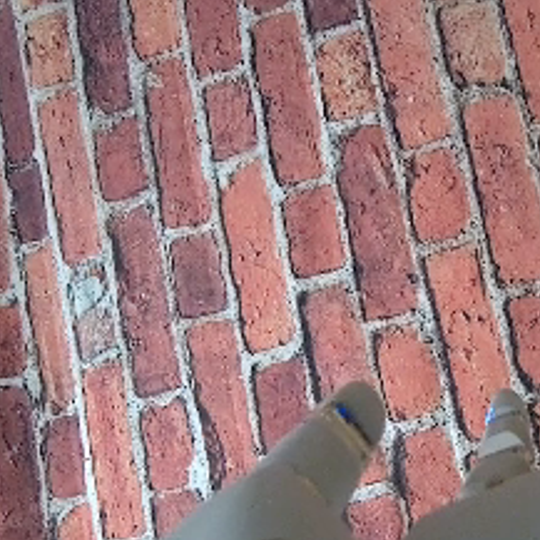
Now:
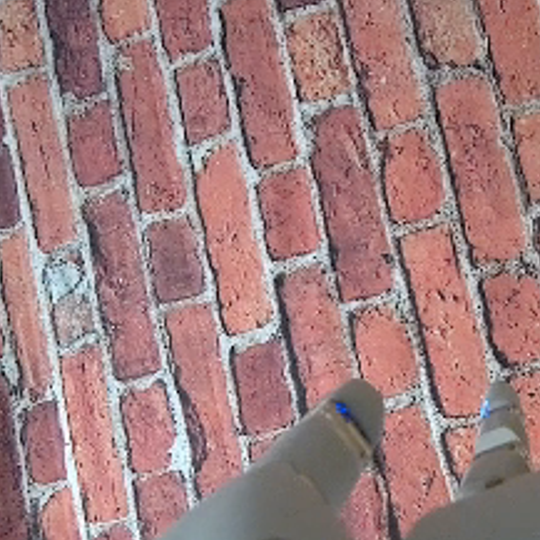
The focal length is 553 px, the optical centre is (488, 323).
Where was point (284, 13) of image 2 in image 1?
[314, 34]
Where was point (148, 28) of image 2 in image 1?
[178, 46]
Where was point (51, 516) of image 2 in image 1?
[69, 531]
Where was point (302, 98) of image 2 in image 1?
[329, 117]
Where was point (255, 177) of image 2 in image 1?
[280, 195]
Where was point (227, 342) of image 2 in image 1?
[249, 359]
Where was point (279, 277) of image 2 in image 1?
[302, 295]
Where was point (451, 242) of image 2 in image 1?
[477, 262]
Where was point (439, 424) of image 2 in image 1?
[463, 446]
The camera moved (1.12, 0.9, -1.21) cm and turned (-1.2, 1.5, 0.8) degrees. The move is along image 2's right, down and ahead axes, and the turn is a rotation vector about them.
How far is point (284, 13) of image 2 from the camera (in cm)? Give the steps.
Same point in image 1: (314, 34)
Lens distortion: small, but non-square pixels can throw off triangulation
Depth ≈ 60.0 cm
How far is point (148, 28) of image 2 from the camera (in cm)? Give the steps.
Same point in image 1: (178, 46)
Lens distortion: small, but non-square pixels can throw off triangulation
Depth ≈ 61.9 cm
